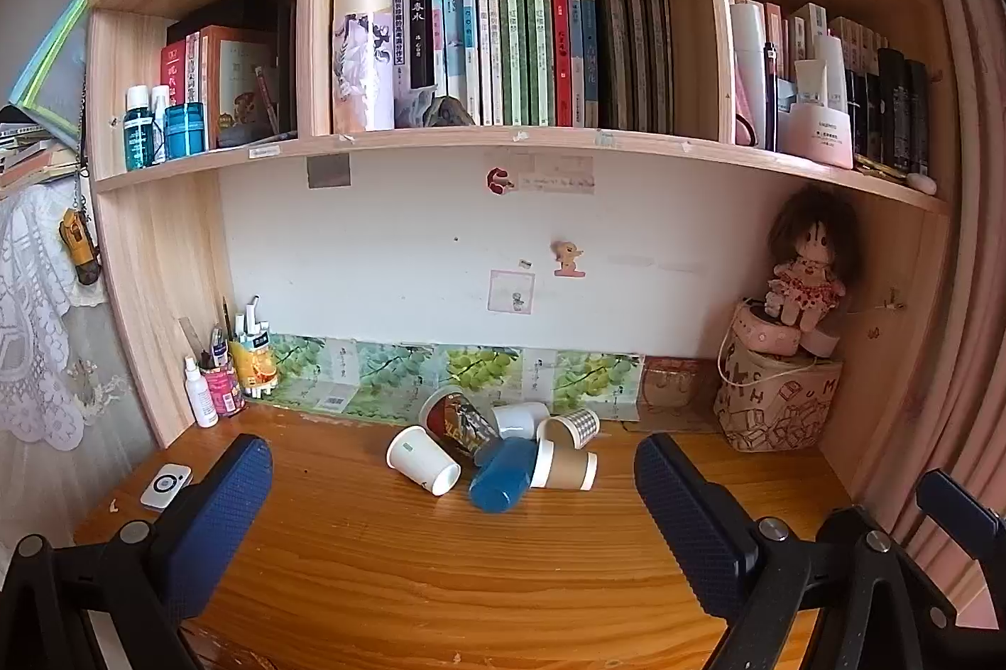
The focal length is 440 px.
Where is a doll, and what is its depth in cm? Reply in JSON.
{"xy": [816, 249], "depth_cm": 48.7}
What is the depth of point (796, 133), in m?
0.301
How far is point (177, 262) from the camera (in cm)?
65.7
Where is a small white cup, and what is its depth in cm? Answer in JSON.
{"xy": [414, 453], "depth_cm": 56.6}
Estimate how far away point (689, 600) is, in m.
0.355
